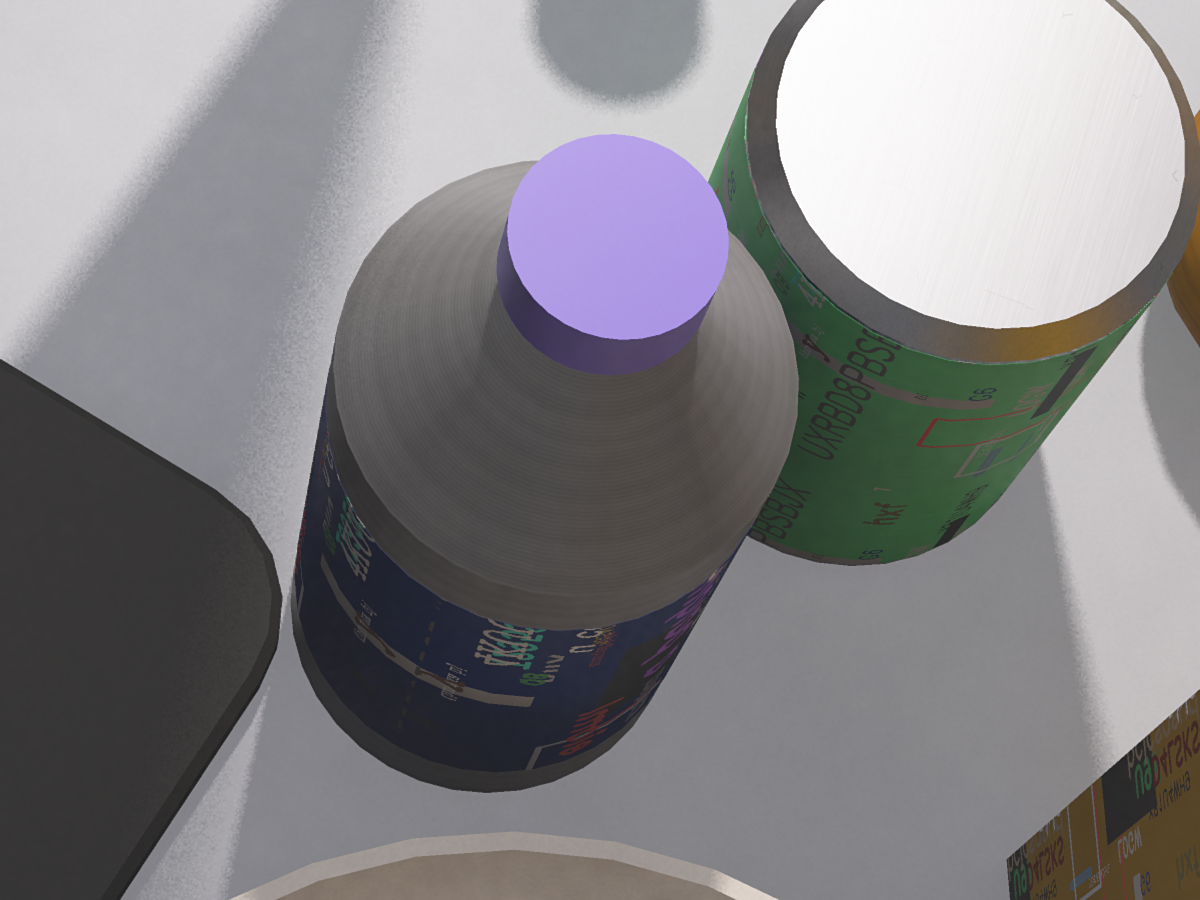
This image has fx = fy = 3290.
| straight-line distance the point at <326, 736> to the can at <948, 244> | 15.0 cm. |
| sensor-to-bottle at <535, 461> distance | 46.2 cm. |
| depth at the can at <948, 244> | 51.0 cm. |
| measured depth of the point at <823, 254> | 50.7 cm. |
